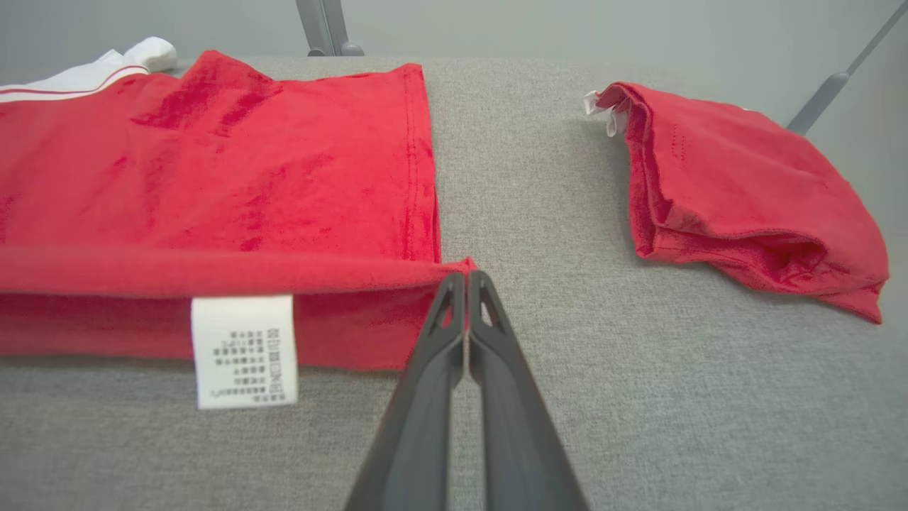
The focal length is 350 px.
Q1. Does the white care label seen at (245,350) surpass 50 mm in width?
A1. no

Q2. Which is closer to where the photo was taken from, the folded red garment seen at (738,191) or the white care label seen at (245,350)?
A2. white care label

